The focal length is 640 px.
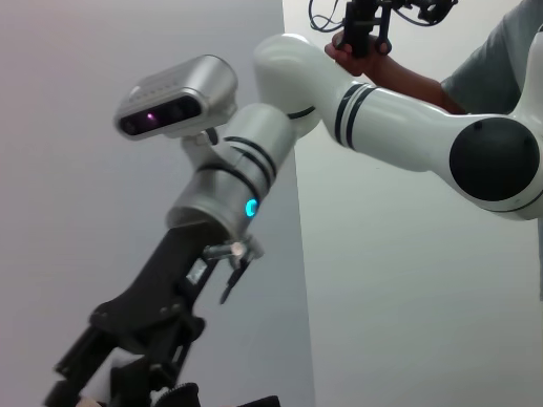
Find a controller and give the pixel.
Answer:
(367, 15)

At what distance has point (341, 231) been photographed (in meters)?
2.488

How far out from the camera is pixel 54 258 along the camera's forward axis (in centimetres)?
86.4

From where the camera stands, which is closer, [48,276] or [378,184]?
[48,276]

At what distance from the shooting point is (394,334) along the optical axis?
2.465 m

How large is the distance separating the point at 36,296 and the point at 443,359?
6.182 ft

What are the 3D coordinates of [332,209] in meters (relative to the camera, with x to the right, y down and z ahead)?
(0.239, 0.023, 2.494)

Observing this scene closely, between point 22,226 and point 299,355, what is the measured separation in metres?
0.408

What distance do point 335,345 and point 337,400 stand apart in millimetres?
199

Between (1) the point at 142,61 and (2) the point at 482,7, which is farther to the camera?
(2) the point at 482,7

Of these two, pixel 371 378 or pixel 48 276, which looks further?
pixel 371 378

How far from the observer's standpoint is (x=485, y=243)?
7.964ft

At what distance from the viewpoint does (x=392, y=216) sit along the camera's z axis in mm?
2467

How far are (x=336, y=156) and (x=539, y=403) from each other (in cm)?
118.8

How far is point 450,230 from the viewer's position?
2.467 meters

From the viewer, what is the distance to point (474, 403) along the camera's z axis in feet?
7.734

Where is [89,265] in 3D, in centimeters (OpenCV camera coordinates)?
(-24.1, 8.3, 86.0)

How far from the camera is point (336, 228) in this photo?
2483 millimetres
